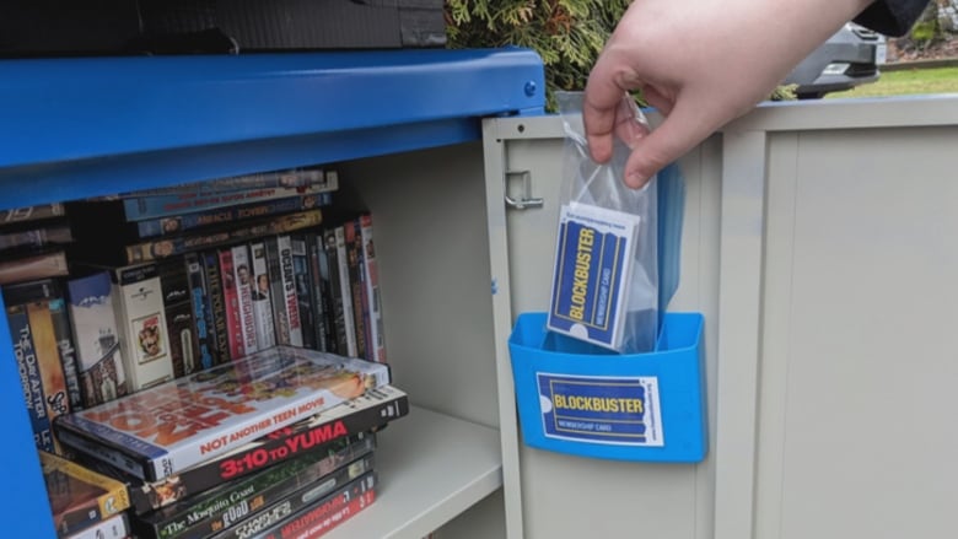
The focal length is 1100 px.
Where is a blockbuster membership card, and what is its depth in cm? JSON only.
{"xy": [592, 273], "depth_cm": 64.9}
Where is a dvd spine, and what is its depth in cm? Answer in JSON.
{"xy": [272, 447], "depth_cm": 66.0}
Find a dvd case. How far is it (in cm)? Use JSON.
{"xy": [218, 410], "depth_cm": 67.6}
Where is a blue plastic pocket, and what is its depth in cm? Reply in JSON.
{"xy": [612, 394], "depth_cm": 65.9}
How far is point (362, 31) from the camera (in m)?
0.69
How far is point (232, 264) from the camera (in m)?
0.77
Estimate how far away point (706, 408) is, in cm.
65.6
